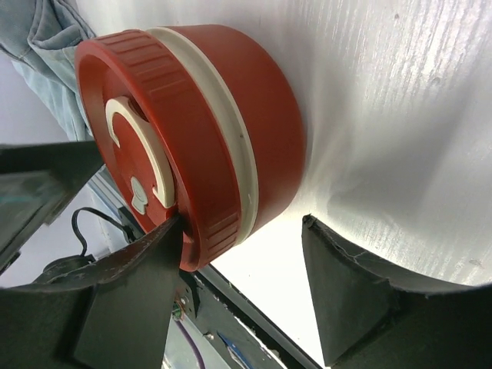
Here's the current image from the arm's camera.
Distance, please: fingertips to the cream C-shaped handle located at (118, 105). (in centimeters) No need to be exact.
8 cm, roughly.
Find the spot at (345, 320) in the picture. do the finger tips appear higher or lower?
In the picture, the finger tips appear higher than the spot at (345, 320).
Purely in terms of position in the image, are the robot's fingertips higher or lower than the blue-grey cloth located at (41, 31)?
In the image, the robot's fingertips appear lower than the blue-grey cloth located at (41, 31).
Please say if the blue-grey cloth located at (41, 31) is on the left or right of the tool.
Left, I think.
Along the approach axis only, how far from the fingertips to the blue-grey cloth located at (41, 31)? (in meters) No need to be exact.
Looks like 0.22 m.
